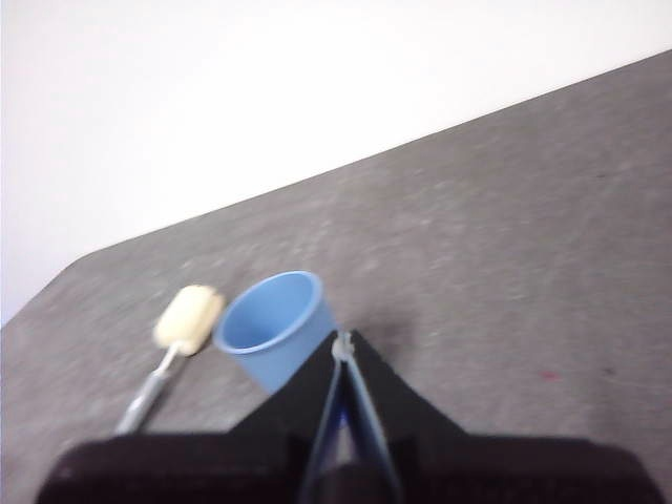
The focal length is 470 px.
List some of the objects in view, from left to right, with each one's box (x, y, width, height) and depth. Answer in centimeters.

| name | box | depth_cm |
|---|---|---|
| brush with grey handle | [114, 286, 111, 149] | 50.4 |
| blue cup | [213, 271, 124, 123] | 37.9 |

